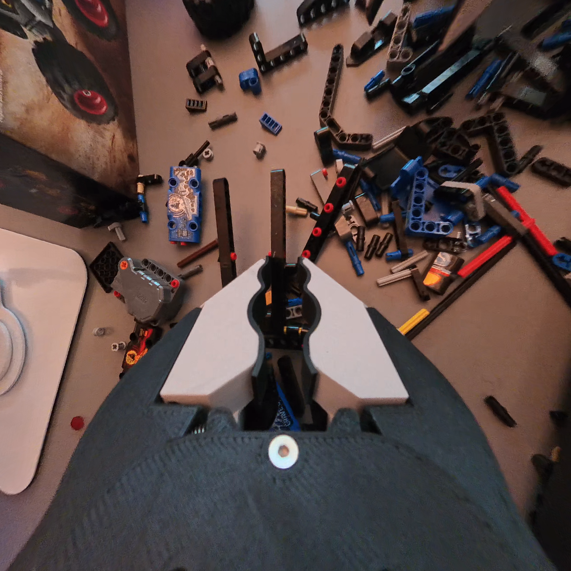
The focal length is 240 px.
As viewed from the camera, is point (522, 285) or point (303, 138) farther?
point (303, 138)

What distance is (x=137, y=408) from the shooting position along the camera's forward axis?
6.1 centimetres

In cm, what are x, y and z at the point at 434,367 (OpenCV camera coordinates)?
(4.4, 2.4, 7.1)

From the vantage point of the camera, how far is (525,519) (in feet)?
0.422

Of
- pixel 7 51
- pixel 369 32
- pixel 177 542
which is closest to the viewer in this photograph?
pixel 177 542

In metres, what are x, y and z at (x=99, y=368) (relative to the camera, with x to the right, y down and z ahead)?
(-0.159, 0.071, 0.205)

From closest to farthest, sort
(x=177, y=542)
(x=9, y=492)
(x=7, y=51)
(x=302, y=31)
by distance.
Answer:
(x=177, y=542), (x=7, y=51), (x=302, y=31), (x=9, y=492)

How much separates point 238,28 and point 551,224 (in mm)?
264

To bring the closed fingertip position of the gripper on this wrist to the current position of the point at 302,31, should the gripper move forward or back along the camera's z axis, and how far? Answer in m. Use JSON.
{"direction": "forward", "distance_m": 0.032}

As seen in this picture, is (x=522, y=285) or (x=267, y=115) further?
(x=267, y=115)

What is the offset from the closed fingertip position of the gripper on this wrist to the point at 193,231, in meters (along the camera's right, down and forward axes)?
(-0.071, -0.026, 0.032)

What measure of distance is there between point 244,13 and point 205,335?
254 mm

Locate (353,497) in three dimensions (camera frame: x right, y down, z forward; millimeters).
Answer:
(12, 38, 43)

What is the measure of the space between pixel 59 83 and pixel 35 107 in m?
0.031

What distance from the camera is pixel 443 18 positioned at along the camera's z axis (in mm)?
154

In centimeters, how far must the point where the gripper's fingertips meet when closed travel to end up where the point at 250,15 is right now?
21.1

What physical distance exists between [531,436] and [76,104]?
345mm

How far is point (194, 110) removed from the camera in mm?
200

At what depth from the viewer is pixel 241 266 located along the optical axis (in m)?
0.181

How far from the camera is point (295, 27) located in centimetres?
18.5

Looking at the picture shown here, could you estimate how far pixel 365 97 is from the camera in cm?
16.9

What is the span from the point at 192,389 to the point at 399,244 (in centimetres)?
14.0

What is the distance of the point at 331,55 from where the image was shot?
0.168 metres

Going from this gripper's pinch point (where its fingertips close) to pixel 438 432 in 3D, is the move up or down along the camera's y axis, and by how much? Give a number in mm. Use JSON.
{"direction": "down", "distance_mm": 50}

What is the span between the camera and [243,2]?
0.183m

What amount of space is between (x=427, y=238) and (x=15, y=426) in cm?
37.7
